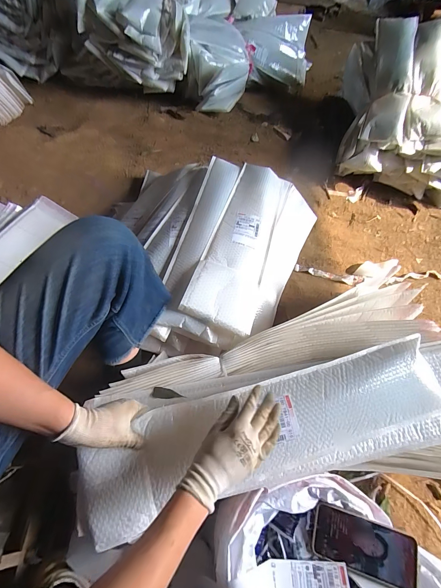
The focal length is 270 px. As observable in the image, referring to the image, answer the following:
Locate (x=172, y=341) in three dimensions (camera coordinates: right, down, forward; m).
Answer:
(-0.119, 0.116, 0.710)

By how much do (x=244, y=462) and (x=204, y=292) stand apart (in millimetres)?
347

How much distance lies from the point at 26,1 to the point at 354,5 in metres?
2.096

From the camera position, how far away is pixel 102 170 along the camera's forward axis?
1142mm

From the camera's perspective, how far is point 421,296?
894 mm

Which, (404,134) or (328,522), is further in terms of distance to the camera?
(404,134)

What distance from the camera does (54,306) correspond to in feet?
1.342

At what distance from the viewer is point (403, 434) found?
0.546 metres

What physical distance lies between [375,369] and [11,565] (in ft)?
2.531

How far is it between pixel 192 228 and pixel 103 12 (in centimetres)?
120.8

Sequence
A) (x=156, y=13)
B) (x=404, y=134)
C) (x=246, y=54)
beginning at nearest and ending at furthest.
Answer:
(x=404, y=134)
(x=156, y=13)
(x=246, y=54)

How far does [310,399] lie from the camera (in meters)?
0.514

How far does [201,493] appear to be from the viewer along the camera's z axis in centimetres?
39.6

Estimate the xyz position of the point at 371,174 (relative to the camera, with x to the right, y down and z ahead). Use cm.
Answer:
(64.7, -51.8, 110.7)

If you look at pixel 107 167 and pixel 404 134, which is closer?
pixel 404 134

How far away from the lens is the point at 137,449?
1.606ft

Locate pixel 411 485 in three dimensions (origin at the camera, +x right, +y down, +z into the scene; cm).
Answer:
(45.7, 45.1, 67.5)

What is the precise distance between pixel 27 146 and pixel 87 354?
3.309 feet

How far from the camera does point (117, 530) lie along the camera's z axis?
18.22 inches

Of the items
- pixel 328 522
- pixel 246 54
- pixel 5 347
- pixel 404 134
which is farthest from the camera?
pixel 246 54

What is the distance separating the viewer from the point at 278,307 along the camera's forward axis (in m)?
0.873

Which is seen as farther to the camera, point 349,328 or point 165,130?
point 165,130

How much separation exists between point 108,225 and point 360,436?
58.7 centimetres
